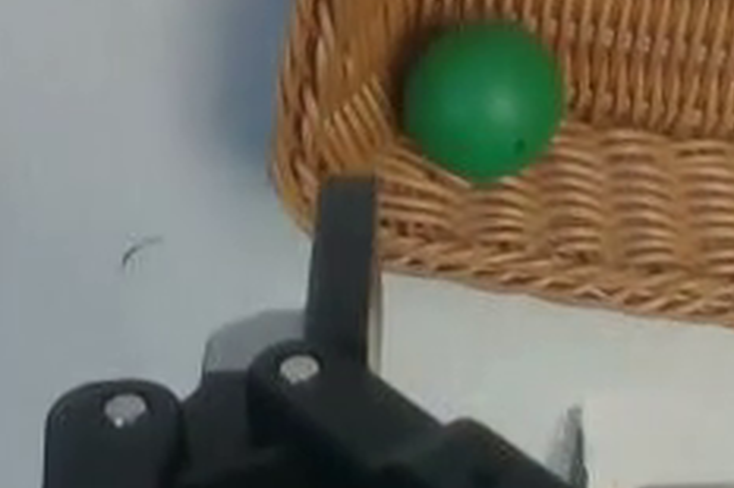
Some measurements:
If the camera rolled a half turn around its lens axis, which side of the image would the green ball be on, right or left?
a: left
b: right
a: left

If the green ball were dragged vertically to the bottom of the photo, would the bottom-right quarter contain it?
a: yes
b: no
a: yes

